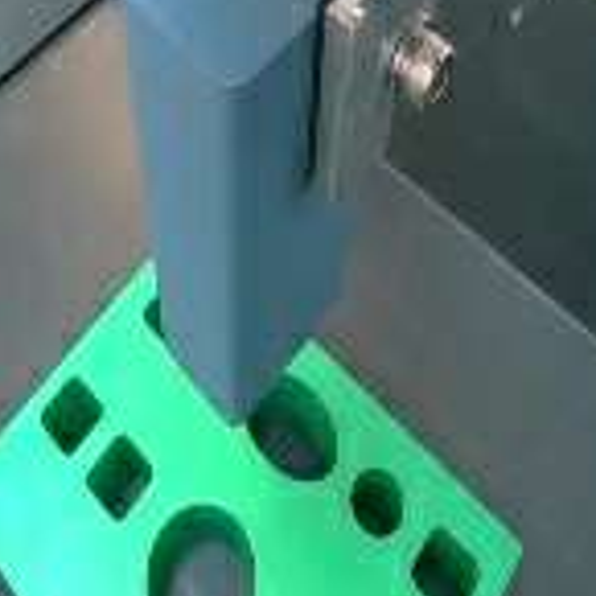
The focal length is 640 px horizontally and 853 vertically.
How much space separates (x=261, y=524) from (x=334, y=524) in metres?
0.037

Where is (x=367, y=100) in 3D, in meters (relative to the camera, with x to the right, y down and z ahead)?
(0.013, -0.028, 0.122)

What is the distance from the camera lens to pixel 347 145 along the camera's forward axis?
0.127 meters

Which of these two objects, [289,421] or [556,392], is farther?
[556,392]

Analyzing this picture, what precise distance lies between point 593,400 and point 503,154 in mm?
127

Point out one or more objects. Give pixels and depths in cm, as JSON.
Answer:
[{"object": "board", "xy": [22, 552], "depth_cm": 31.3}, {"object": "bar", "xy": [236, 162], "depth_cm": 11.7}]

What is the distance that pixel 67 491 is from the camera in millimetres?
325

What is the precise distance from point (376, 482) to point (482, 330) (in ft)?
0.416

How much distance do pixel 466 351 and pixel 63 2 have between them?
39.0 centimetres

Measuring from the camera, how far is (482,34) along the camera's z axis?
38.2 centimetres

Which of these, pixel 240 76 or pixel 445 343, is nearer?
pixel 240 76

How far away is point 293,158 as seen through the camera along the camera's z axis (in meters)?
0.131

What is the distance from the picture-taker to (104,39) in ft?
1.712

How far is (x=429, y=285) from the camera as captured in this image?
1.445 ft

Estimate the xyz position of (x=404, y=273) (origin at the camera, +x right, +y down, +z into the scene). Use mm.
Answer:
(72, -13, 443)

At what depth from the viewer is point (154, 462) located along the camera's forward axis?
33.4cm

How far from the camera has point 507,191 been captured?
16.68 inches

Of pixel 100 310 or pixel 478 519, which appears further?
pixel 100 310
